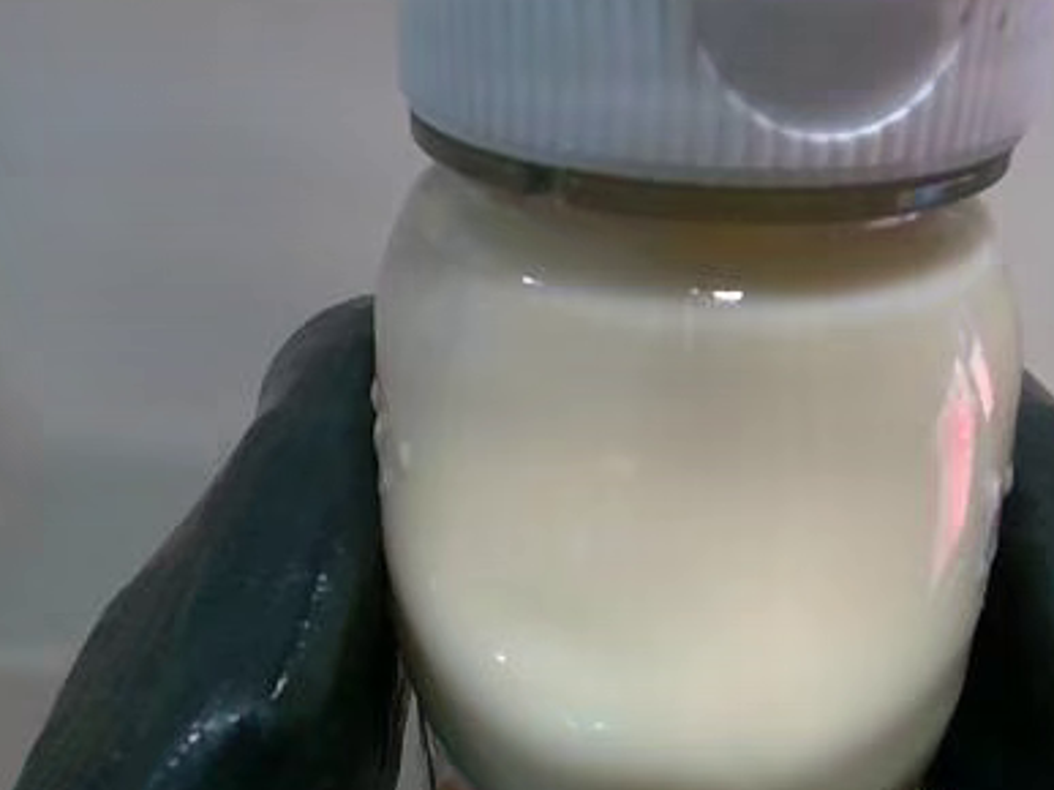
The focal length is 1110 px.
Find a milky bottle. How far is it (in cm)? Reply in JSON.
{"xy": [758, 524], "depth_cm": 5.9}
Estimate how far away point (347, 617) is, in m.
0.06
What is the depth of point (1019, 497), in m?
0.07
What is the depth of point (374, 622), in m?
0.06
